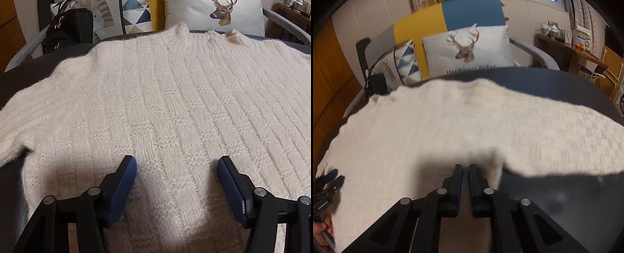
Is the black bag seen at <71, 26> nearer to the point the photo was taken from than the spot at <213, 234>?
No
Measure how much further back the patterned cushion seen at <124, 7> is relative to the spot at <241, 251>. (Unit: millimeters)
468
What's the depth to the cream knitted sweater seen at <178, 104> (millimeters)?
164
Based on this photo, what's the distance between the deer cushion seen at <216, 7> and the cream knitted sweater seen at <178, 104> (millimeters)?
643
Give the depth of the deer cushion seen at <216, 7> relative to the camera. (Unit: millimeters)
534
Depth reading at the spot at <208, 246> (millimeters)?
86
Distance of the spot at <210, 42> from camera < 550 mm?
Yes
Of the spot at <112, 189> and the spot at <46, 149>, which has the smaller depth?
spot at <112, 189>
